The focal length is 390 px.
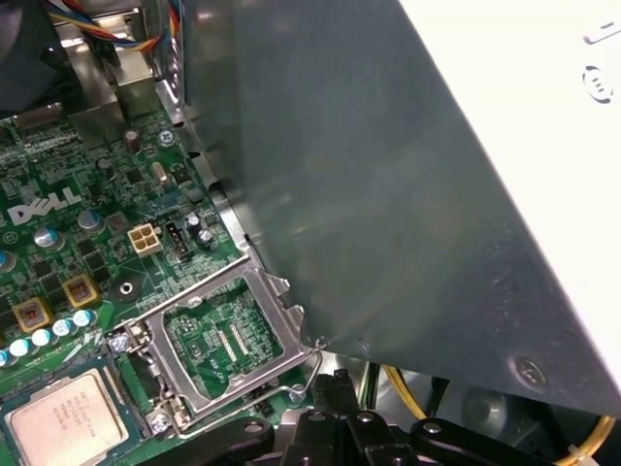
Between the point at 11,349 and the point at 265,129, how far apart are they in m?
0.12

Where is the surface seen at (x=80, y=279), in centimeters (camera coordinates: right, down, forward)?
(-9.2, 1.6, 15.1)

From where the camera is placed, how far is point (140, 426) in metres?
0.15

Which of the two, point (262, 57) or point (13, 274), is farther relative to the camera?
point (13, 274)

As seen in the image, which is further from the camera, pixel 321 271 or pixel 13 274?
pixel 13 274

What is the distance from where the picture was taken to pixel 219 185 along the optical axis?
0.19m

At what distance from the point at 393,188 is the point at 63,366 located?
14.7cm

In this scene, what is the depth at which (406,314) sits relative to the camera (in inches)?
3.40

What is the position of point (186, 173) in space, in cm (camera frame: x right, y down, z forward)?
(-5.8, -3.0, 17.8)

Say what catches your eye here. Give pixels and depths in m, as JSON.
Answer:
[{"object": "motherboard", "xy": [108, 263], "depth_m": 0.162}]

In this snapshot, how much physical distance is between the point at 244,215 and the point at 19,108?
0.290ft

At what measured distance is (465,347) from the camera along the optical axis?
0.07 metres

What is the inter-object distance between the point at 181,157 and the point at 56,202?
5.6 cm

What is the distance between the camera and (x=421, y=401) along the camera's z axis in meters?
0.20

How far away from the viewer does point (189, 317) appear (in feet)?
0.55

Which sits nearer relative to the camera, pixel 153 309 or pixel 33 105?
pixel 33 105

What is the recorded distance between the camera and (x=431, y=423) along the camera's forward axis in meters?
0.10

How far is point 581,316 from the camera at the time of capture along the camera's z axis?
1.91 inches
